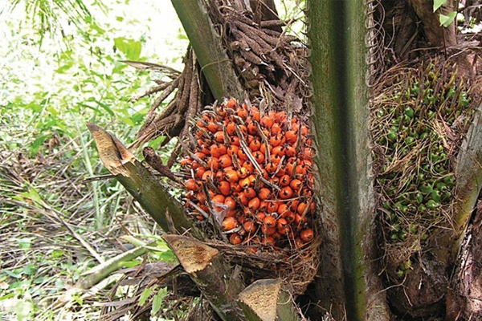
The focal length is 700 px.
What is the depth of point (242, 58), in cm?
198.1
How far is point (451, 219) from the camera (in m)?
1.588
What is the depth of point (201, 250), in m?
1.403
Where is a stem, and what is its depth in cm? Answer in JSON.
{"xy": [140, 182], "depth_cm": 147.4}
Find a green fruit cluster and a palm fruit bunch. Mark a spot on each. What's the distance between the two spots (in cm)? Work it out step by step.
Green fruit cluster: pixel (418, 152), depth: about 163.3 cm
Palm fruit bunch: pixel (251, 176), depth: about 162.2 cm
Offset across the image: about 39.3 cm
Depth offset = 163.3 - 162.2 = 1.1 cm
Total distance = sqrt(offset across the image^2 + depth offset^2) = sqrt(39.3^2 + 1.1^2) = 39.3 cm
